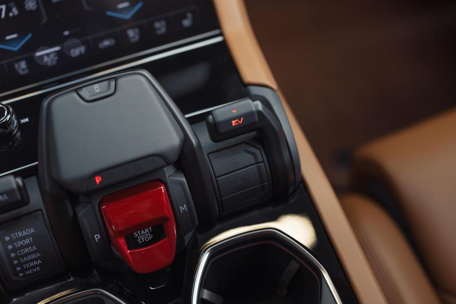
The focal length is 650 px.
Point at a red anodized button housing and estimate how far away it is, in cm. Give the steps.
Location: (139, 219)
Edge pixels: (129, 188), (155, 270)
Span in pixels = sqrt((155 - 129)^2 + (270 - 188)^2) = 86 px
Real span: about 5.8 cm
Depth = focal length * real span / span in pixels = 650 * 5.8 / 86 = 43.8 cm
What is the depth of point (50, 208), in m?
0.45
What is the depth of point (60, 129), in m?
0.43
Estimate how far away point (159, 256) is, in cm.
45.2
